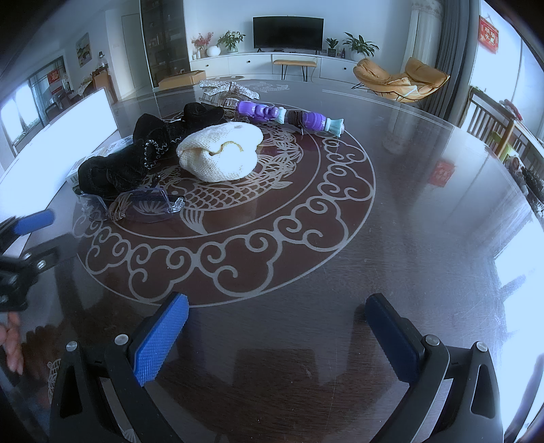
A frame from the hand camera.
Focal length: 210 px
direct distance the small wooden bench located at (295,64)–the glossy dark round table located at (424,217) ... 254.6 centimetres
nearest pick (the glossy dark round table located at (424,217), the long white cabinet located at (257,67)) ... the glossy dark round table
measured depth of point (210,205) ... 16.0 centimetres
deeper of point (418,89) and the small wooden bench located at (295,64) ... the small wooden bench located at (295,64)
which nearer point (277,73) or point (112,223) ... point (112,223)
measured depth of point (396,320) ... 7.7 centimetres
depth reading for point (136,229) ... 14.6 centimetres
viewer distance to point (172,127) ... 17.7 centimetres
